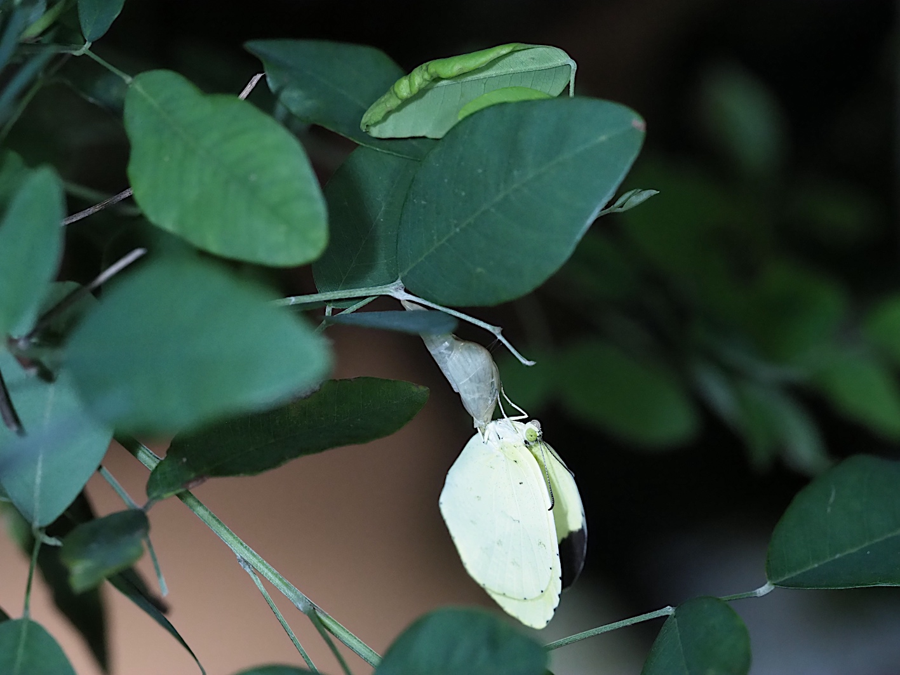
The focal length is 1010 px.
The pale green new leaf at x=463, y=87 has a depth from the camera of 11.3 cm.
The green stem at x=610, y=627 has a depth from the camera of 12.0 cm.
Relative to the camera, the surface at x=96, y=561 sits at a depth of 9.5 cm.
The distance from the camera to the green leaf at x=289, y=431 is 11.1 cm.
The straight-line distance between the pale green new leaf at x=463, y=87 and the empty chrysalis shell at x=466, y=372 is 3.3 cm.
Checking the surface at x=302, y=206 against the surface at x=349, y=222, the farther from the camera turns out to be the surface at x=349, y=222.
